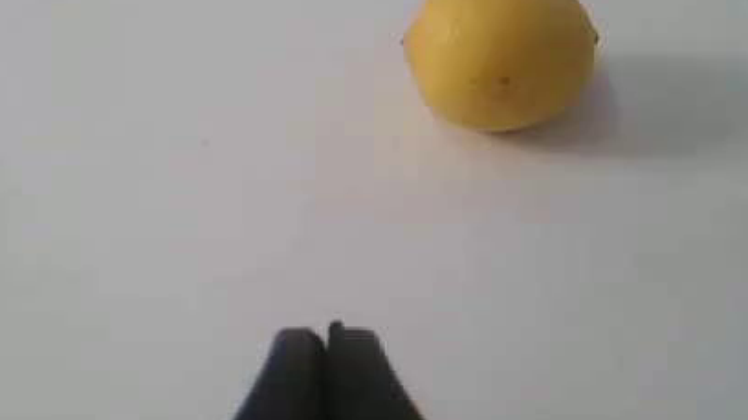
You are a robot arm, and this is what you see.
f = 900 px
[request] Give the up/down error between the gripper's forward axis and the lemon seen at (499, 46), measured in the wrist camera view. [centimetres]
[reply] 0.5 up
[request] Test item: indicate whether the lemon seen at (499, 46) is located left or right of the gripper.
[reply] right
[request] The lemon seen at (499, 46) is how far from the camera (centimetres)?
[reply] 28.1
